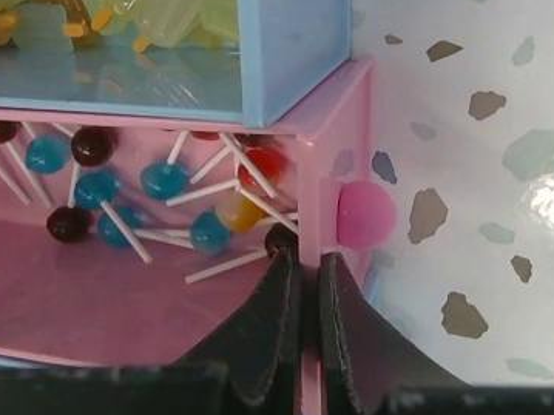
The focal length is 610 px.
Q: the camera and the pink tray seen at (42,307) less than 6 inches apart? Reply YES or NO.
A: NO
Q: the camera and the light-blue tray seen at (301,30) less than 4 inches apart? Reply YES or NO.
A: NO
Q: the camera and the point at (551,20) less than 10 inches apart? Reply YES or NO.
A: YES
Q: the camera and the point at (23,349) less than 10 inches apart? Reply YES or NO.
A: YES
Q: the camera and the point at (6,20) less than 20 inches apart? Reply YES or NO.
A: YES
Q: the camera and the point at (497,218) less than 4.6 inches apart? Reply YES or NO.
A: NO
